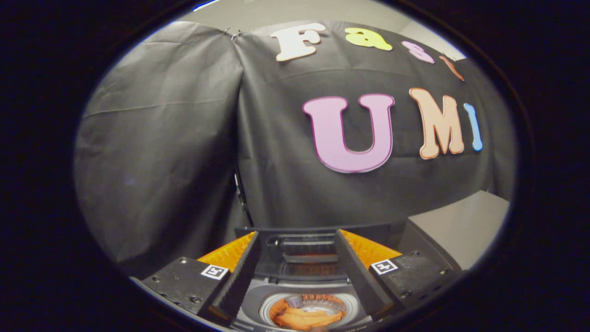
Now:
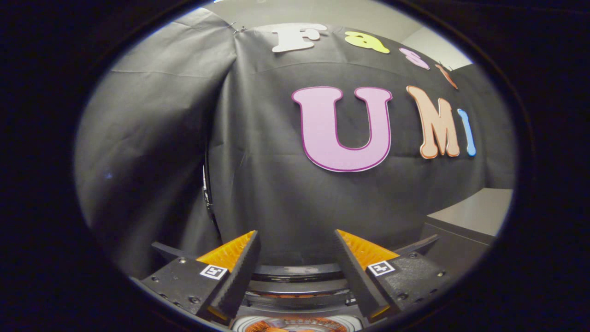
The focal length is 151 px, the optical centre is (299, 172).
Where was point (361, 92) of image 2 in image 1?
[364, 100]
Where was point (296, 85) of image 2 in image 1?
[304, 96]
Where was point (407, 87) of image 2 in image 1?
[410, 90]
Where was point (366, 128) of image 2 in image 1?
[370, 134]
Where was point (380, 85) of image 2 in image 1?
[383, 90]
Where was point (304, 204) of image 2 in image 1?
[320, 200]
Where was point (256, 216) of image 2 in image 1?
[282, 212]
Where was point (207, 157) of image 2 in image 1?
[237, 166]
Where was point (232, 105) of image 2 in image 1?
[251, 121]
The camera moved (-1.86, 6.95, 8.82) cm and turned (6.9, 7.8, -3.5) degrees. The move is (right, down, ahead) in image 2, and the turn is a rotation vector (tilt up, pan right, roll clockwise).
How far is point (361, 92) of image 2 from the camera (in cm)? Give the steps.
Match in image 1: (364, 100)
Lens distortion: too large to triangulate
Depth by eye ≈ 36.8 cm
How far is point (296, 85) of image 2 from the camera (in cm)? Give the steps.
Match in image 1: (304, 96)
Lens distortion: too large to triangulate
Depth by eye ≈ 39.9 cm
